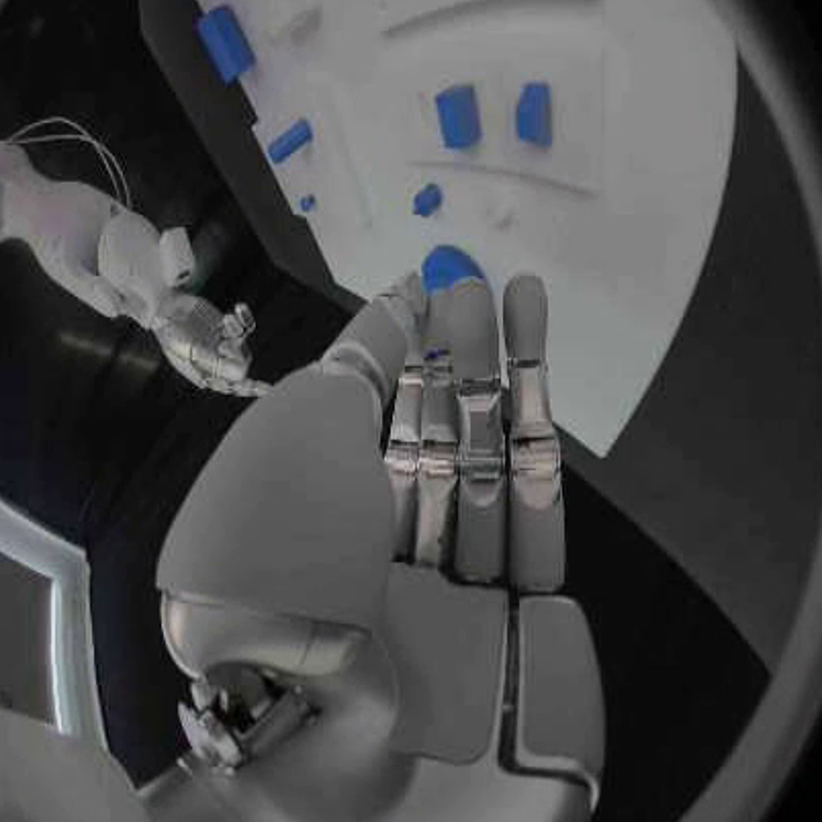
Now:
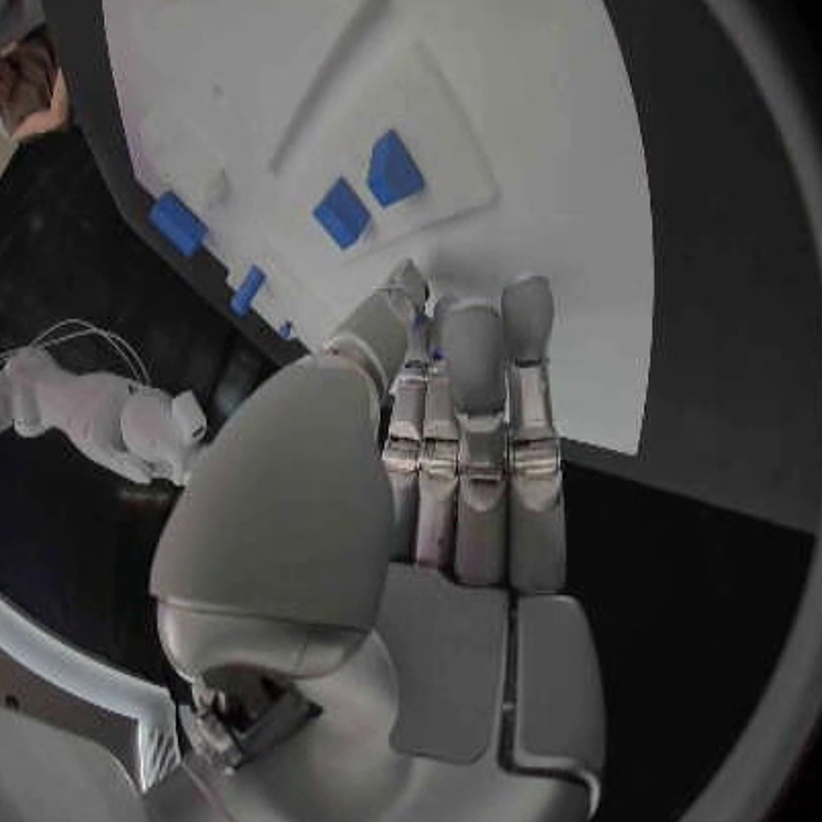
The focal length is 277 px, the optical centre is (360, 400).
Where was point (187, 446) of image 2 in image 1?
[167, 287]
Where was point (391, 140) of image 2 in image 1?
[542, 91]
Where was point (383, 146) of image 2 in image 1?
[534, 91]
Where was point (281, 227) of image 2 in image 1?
[360, 96]
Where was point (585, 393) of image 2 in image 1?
[585, 388]
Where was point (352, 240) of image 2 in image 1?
[462, 146]
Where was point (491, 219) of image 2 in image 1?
[582, 206]
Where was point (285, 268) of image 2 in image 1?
[340, 142]
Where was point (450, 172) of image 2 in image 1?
[576, 151]
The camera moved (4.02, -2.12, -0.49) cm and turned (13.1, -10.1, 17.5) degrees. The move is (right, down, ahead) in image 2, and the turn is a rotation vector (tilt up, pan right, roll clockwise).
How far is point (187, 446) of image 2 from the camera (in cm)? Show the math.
In image 1: (167, 287)
Lens distortion: too large to triangulate
Estimated depth ≈ 31.4 cm
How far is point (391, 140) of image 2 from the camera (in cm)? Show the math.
In image 1: (542, 91)
Lens distortion: too large to triangulate
Estimated depth ≈ 7.8 cm
